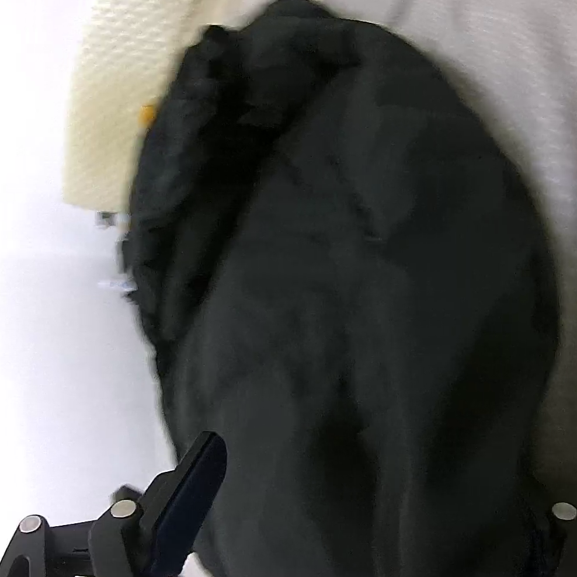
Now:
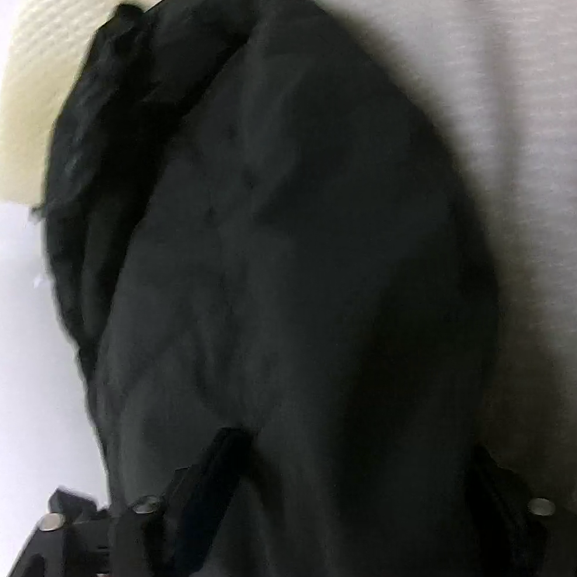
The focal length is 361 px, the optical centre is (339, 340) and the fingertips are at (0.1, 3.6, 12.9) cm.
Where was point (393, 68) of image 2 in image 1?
[485, 116]
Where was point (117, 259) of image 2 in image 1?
[205, 269]
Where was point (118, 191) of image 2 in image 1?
[213, 205]
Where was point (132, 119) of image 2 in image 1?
[229, 138]
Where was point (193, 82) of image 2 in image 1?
[288, 108]
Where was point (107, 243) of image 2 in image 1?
[197, 254]
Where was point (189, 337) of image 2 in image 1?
[296, 345]
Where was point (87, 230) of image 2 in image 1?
[176, 240]
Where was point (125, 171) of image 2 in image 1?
[221, 187]
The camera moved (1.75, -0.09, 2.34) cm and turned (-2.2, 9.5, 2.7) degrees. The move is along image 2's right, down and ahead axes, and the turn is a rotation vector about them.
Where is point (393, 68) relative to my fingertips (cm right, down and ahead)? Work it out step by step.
Match in image 1: (485, 116)
Lens distortion: too large to triangulate
Depth by eye ≈ 12.4 cm
Right of the camera ≈ 2.4 cm
Down from the camera ≈ -12.0 cm
Offset = (right, down, depth) - fingertips = (2.4, -12.0, 12.4) - (0.1, 3.6, 12.9) = (2.3, -15.6, -0.5) cm
If I closed now, would that point be between the fingertips? no
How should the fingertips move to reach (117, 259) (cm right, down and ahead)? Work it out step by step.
Match in image 1: (205, 269)
Lens distortion: too large to triangulate
Depth by eye ≈ 26.1 cm
Right of the camera ≈ -19.1 cm
Down from the camera ≈ -6.9 cm
Offset = (right, down, depth) - fingertips = (-19.1, -6.9, 26.1) - (0.1, 3.6, 12.9) = (-19.2, -10.5, 13.2) cm
If I closed now, would that point be between the fingertips? no
